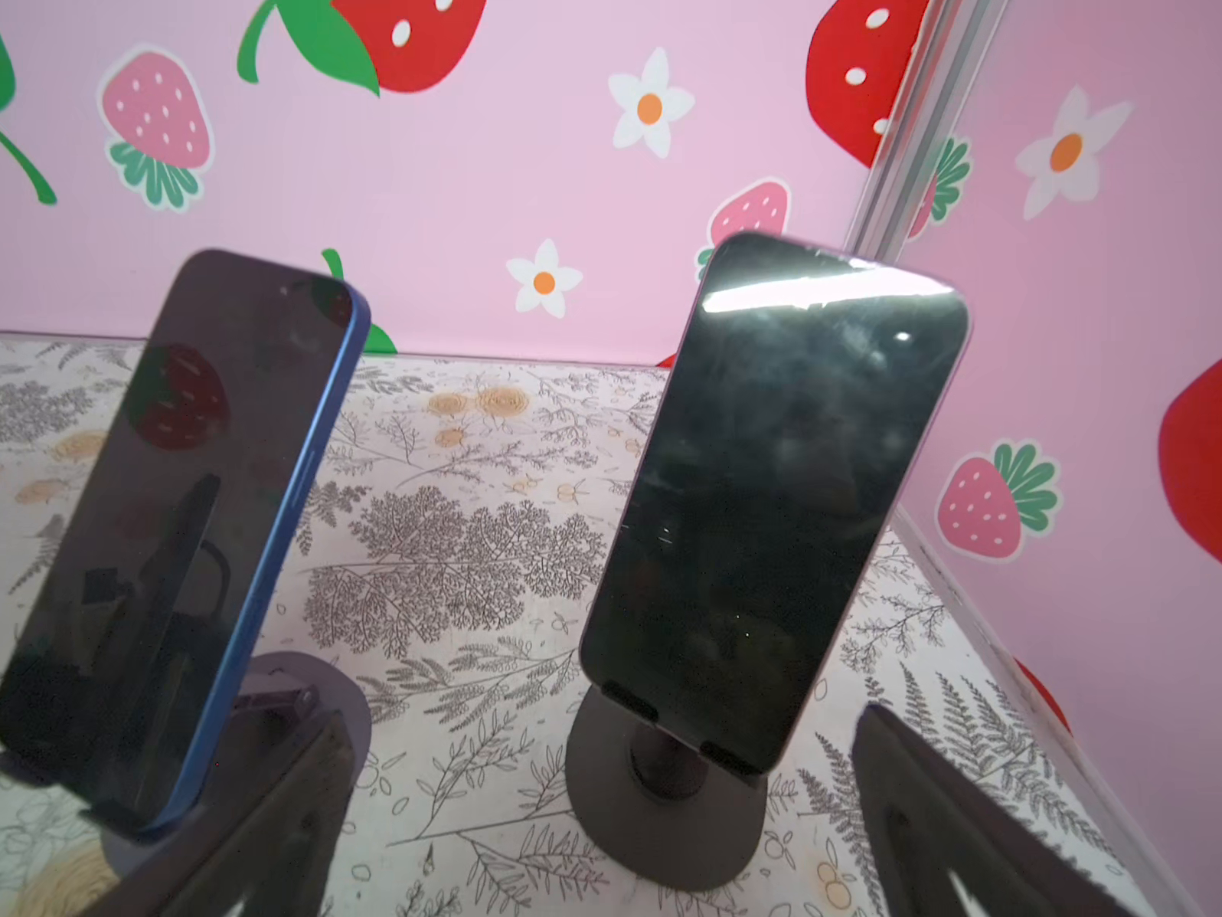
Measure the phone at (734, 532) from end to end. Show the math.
True size ≈ 14.4 cm
Edge pixels: (651, 723), (856, 259)
Size in the image = √((856 - 651)² + (723 - 259)²) = 507 px
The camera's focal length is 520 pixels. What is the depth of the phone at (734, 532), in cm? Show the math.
Depth = focal length · true size / size in the image = 520 · 14.4 / 507 = 14.8 cm
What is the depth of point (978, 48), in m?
0.35
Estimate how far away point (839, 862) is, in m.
0.20
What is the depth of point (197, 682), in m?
0.14
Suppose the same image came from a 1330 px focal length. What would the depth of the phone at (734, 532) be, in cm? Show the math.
Depth = focal length · true size / size in the image = 1330 · 14.4 / 507 = 37.8 cm
